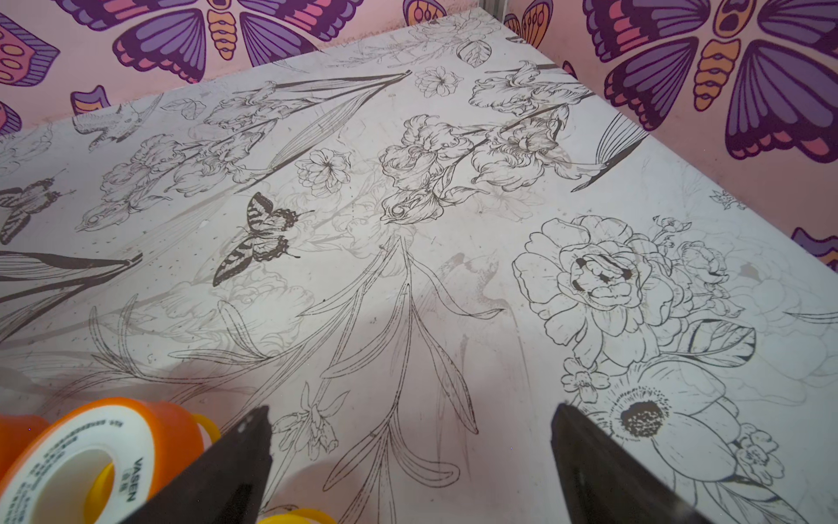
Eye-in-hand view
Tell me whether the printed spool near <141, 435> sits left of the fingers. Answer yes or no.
yes

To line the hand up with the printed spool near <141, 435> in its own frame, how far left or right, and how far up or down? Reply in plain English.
The in-plane displacement from the gripper axis to the printed spool near <141, 435> amounts to 0.120 m to the left and 0.036 m down.

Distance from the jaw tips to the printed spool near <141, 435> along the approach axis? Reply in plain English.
Along the tool axis, the printed spool near <141, 435> sits beyond the tool tip by 0.020 m.

